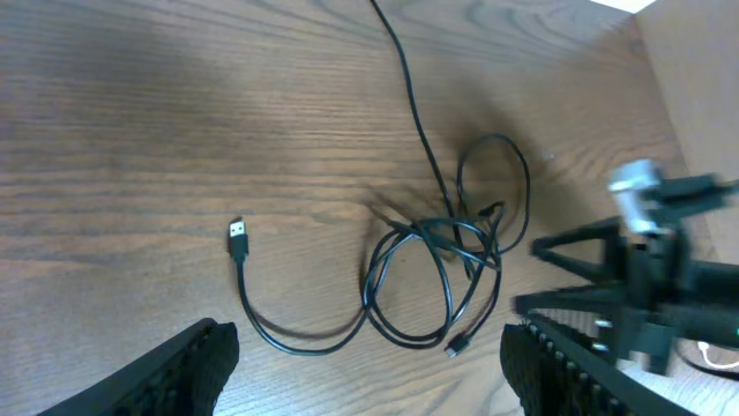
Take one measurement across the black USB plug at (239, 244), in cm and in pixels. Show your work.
Physical size: about 3.3 cm
Opposite edges: (239, 221), (239, 261)
Size in the image = 261 - 221 = 40 px
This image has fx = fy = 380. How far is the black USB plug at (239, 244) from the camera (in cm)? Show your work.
Depth = focal length * physical size / size in the image = 380 * 3.3 / 40 = 31.4 cm
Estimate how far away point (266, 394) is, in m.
0.290
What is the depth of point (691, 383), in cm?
60.1
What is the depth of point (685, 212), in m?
0.235
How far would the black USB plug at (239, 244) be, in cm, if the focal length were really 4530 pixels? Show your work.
Depth = focal length * physical size / size in the image = 4530 * 3.3 / 40 = 373.7 cm
